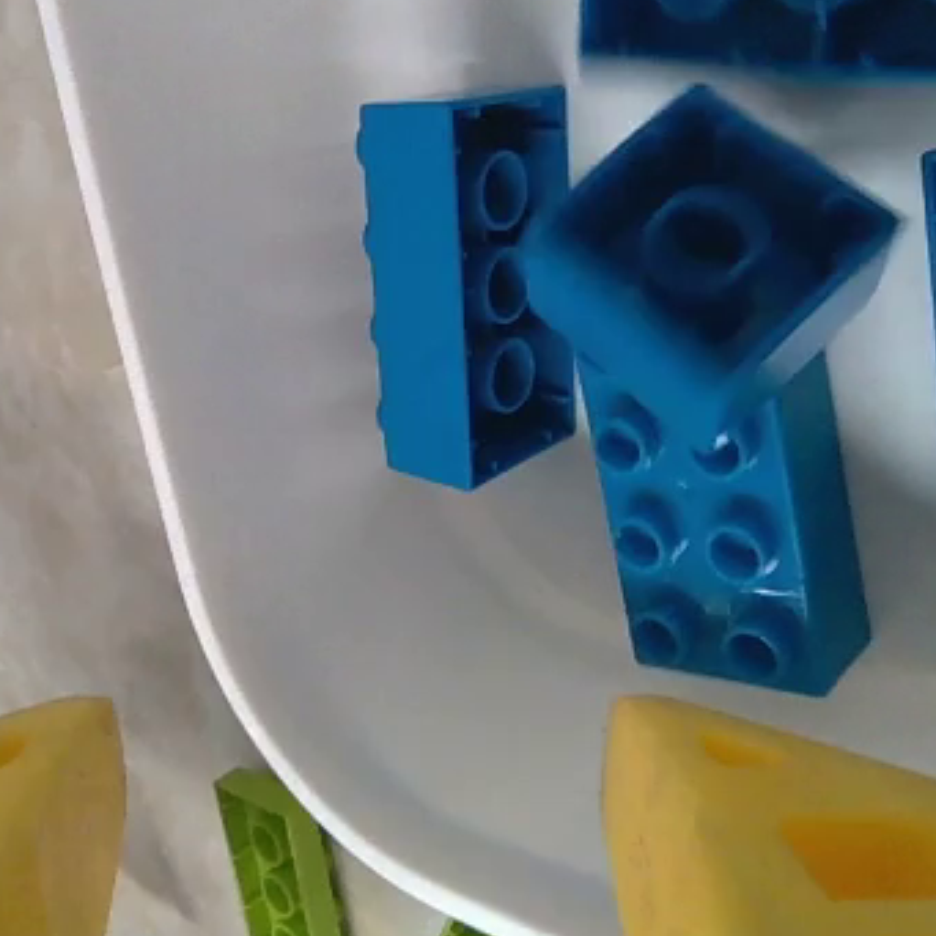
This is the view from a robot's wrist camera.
Scanning this photo from top to bottom, which do you reach first, the blue brick at (704, 262) or the small blue lego at (728, 528)?
(A) the blue brick (B) the small blue lego
Answer: (A) the blue brick
Which image direction, right or left, takes a centred tool toward the blue brick at (704, 262)?
(A) right (B) left
Answer: (A) right
Would nudging the camera rightward bring the blue brick at (704, 262) closer to the middle of the view?
(A) no (B) yes
Answer: (B) yes
From the camera's own point of view, is the small blue lego at (728, 528) toward its right or left?
(A) right (B) left
Answer: (A) right
